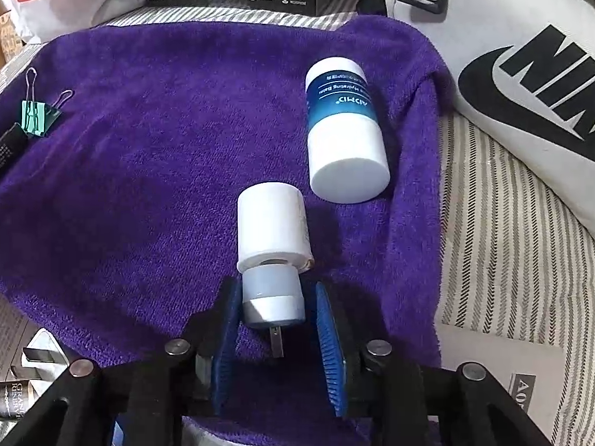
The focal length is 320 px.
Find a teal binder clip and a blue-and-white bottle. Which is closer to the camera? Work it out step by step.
Teal binder clip: at (37, 116), depth ~ 18.8 cm
Blue-and-white bottle: at (344, 131), depth ~ 13.0 cm
Depths: 13.0 < 18.8
Answer: blue-and-white bottle
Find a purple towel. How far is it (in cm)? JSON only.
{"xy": [148, 144], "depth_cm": 17.8}
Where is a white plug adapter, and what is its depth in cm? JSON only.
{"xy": [273, 298], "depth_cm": 10.8}
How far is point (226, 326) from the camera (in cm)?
8.8
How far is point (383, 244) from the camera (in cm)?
13.7
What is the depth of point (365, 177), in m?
0.132
